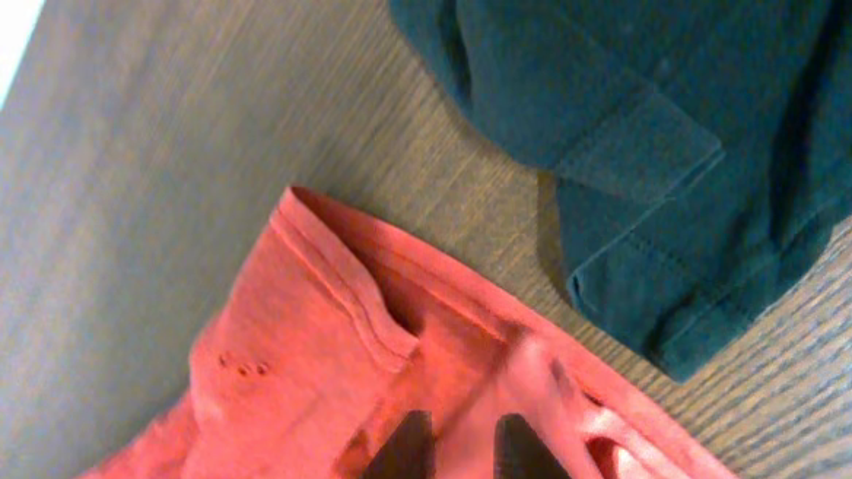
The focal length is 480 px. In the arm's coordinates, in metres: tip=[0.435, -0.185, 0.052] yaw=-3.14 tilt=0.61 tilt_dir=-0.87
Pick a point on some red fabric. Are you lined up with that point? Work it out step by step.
Red fabric: at (312, 371)
Spot straight below the gripper: (533, 381)
Error right in the image ~ -0.075 m
Error up in the image ~ -0.002 m
Image right, in the arm's axes = (cos(yaw), sin(yaw)) = (cos(-3.14), sin(-3.14)) = (-1.000, -0.002)
Image up, in the arm's axes = (-sin(yaw), cos(yaw)) = (0.002, -1.000)
Move = error right * image right + error up * image up = -0.075 * (-1.000, -0.002) + (-0.002) * (0.002, -1.000) = (0.075, 0.002) m
New position = tip + move = (0.435, -0.185) + (0.075, 0.002) = (0.510, -0.183) m
Distance to move = sqrt(0.075**2 + 0.002**2) = 0.075 m
Lined up (within 0.02 m)? 0.075 >= 0.02, so no
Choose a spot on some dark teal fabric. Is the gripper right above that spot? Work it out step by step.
Dark teal fabric: at (721, 117)
Spot straight below the gripper: (533, 381)
Error right in the image ~ 0.050 m
Error up in the image ~ 0.073 m
Image right, in the arm's axes = (cos(yaw), sin(yaw)) = (cos(-3.14), sin(-3.14)) = (-1.000, -0.002)
Image up, in the arm's axes = (-sin(yaw), cos(yaw)) = (0.002, -1.000)
Move = error right * image right + error up * image up = 0.050 * (-1.000, -0.002) + 0.073 * (0.002, -1.000) = (-0.050, -0.073) m
New position = tip + move = (0.435, -0.185) + (-0.050, -0.073) = (0.385, -0.258) m
Distance to move = sqrt((-0.050)**2 + (-0.073)**2) = 0.088 m
Lined up (within 0.02 m)? 0.088 >= 0.02, so no
